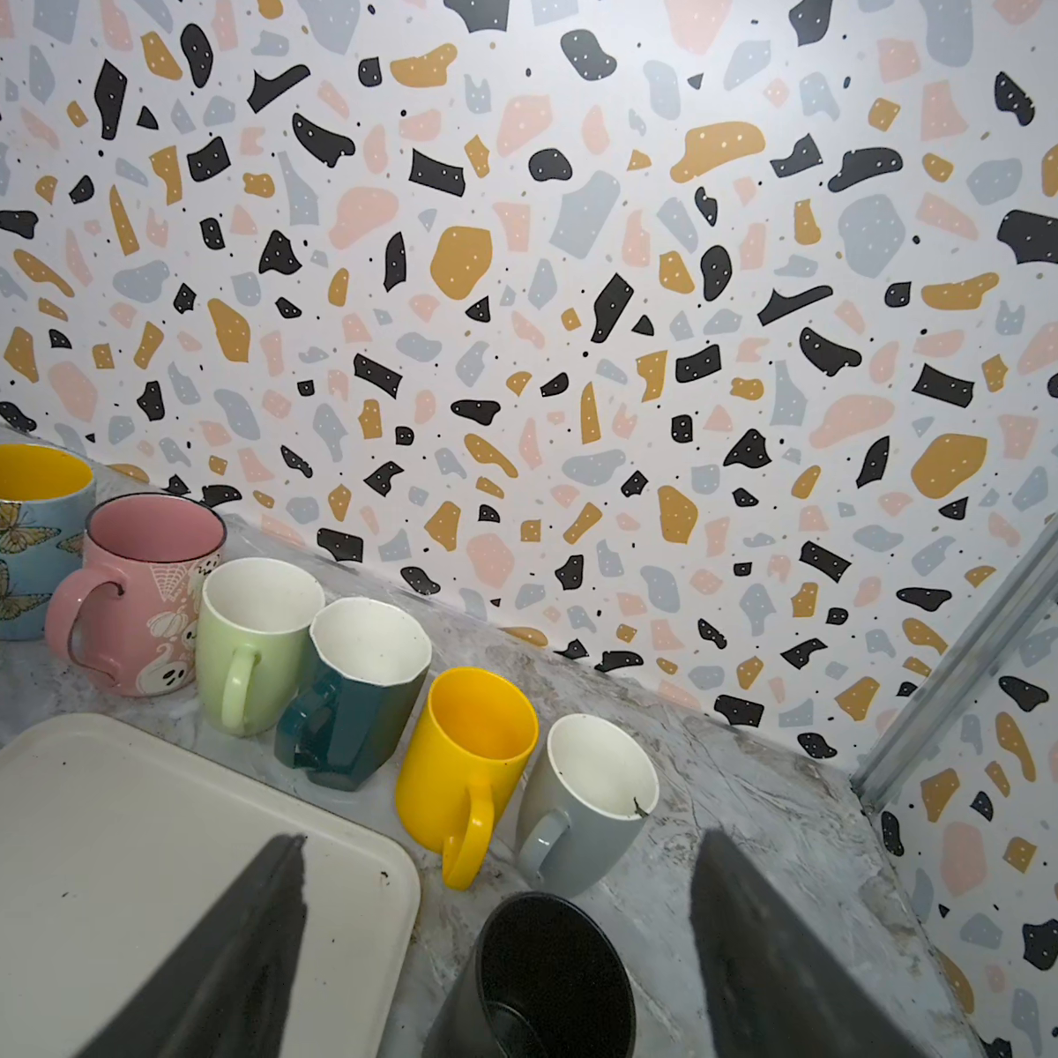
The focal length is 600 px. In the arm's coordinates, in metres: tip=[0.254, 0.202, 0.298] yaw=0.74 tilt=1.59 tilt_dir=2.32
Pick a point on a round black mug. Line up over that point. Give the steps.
Round black mug: at (545, 972)
Where the gripper would land: below the picture
Gap right in the picture ~ 0.102 m
Gap up in the picture ~ 0.128 m
Picture right, in the arm's axes = (cos(yaw), sin(yaw)) = (cos(0.74), sin(0.74)) = (0.738, 0.674)
Picture up, in the arm's axes = (-sin(yaw), cos(yaw)) = (-0.674, 0.738)
Move = gap right * picture right + gap up * picture up = 0.102 * (0.738, 0.674) + 0.128 * (-0.674, 0.738) = (-0.011, 0.163) m
New position = tip + move = (0.254, 0.202) + (-0.011, 0.163) = (0.243, 0.365) m
Length of the move = sqrt((-0.011)**2 + 0.163**2) = 0.163 m
Lined up before the move (within 0.02 m)? 0.163 >= 0.02, so no
